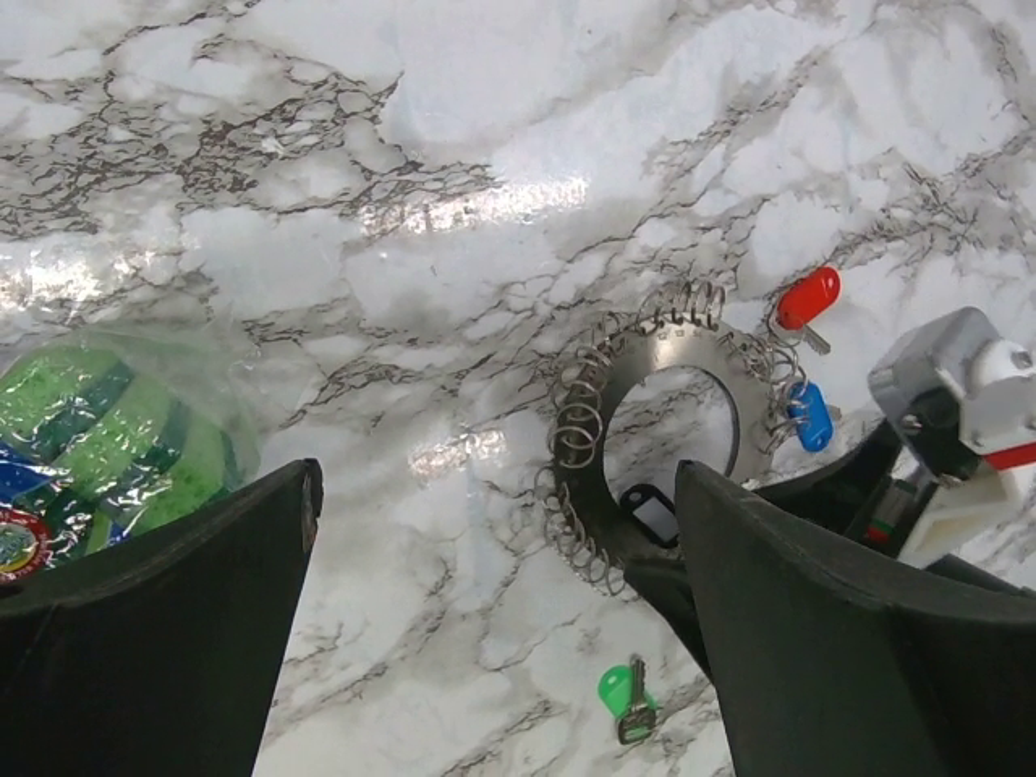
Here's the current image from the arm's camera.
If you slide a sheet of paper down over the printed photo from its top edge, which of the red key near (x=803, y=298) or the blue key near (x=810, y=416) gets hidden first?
The red key.
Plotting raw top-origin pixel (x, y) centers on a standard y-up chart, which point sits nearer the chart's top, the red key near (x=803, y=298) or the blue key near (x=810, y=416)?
The blue key.
